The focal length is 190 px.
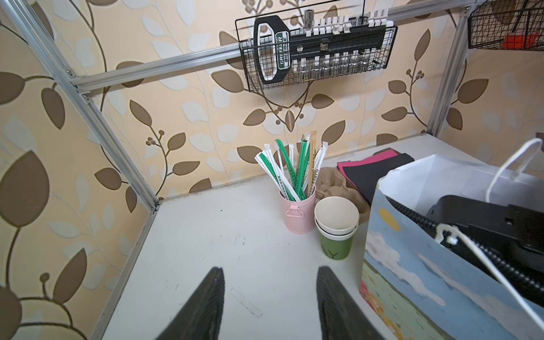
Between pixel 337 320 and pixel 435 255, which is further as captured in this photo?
pixel 435 255

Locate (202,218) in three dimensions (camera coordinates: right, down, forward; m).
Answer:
(-0.230, 0.150, 0.633)

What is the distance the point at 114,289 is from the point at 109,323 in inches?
5.26

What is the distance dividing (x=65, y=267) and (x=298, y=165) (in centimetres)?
58.5

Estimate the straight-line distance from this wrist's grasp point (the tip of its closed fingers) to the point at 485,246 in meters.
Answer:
0.207

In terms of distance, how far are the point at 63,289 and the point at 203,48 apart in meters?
0.643

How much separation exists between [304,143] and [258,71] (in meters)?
0.199

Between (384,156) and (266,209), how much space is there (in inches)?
16.38

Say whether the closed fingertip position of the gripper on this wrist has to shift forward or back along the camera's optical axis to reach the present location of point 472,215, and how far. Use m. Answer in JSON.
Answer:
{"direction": "forward", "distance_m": 0.082}

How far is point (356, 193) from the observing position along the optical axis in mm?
513

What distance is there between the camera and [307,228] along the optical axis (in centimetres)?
50.6

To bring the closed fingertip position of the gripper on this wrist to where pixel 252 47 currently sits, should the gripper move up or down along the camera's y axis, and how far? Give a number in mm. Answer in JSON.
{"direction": "up", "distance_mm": 312}

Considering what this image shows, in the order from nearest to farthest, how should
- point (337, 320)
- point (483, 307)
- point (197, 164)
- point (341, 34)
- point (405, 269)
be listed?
point (337, 320)
point (483, 307)
point (405, 269)
point (341, 34)
point (197, 164)

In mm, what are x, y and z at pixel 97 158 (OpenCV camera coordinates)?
(-534, -34, 581)

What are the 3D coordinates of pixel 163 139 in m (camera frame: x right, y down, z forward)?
(-0.374, -0.098, 0.658)

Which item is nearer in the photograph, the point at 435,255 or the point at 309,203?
the point at 435,255

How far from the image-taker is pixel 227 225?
0.589 metres

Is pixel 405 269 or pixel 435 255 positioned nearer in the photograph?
pixel 435 255

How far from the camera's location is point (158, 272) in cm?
50.3

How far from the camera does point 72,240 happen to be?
0.461 m

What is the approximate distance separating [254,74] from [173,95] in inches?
11.21

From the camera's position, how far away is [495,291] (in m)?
0.145

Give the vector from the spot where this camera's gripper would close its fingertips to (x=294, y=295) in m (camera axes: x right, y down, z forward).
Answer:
(0.049, 0.199, 0.311)

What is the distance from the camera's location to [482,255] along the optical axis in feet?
0.541

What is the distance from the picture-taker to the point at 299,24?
54.8 cm

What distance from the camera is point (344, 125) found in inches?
29.11

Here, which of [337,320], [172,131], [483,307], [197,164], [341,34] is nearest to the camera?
[337,320]
